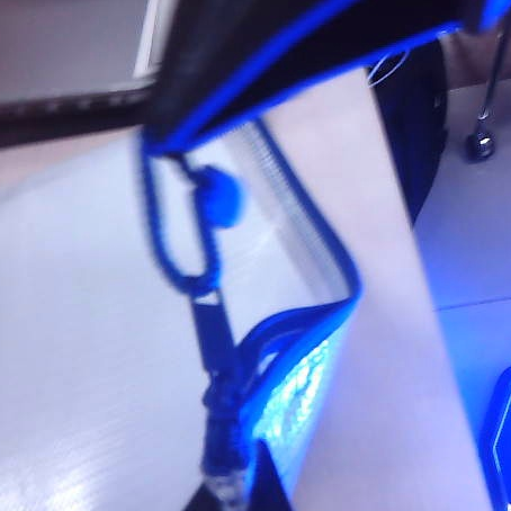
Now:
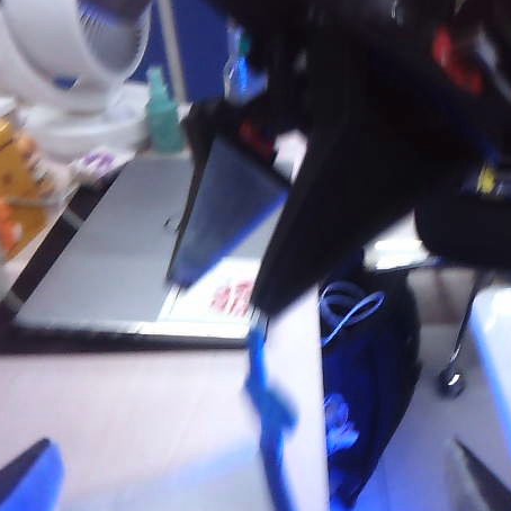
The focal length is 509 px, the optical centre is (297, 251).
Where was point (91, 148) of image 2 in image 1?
out of view
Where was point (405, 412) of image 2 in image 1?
[433, 184]
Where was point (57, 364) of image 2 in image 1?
[18, 155]
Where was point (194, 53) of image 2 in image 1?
out of view
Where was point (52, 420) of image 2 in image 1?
[30, 224]
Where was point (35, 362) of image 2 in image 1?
out of view
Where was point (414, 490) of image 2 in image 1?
[450, 257]
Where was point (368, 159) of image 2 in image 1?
out of view
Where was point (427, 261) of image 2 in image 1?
hidden
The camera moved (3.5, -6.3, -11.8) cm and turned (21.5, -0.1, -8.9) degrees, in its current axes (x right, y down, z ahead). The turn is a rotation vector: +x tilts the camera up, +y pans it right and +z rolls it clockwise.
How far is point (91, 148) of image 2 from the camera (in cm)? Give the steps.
Same point in image 1: out of view, so can't triangulate
Depth ≈ 72.0 cm
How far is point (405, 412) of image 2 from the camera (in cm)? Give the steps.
Same point in image 1: (433, 184)
Lens distortion: small
Corrected for the turn = (433, 184) rotated by (-21.5, 0.1, 8.9) degrees = (432, 400)
Parallax in x = 432 - 405 = 27 px
Pixels from centre = 432 - 297 = 135 px
Depth = (focal length × move right - pixels from centre × move ahead) / parallax = (509 × 3.5 - 135 × (-11.8)) / 27 = (1781.5 - (-1593)) / 27 = 3374.5 / 27 = 125.0 cm
